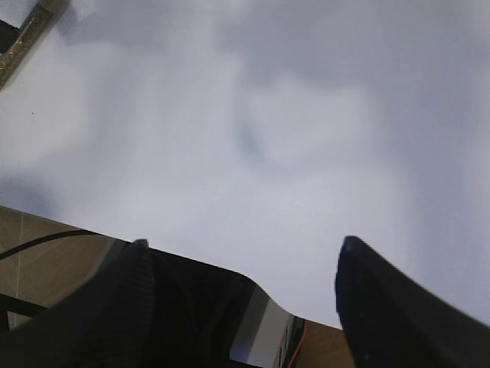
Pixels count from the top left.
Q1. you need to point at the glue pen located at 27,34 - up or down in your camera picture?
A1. up

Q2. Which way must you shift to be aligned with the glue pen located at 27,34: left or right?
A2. left

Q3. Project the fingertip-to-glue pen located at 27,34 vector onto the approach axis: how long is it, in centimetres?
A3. 24.7

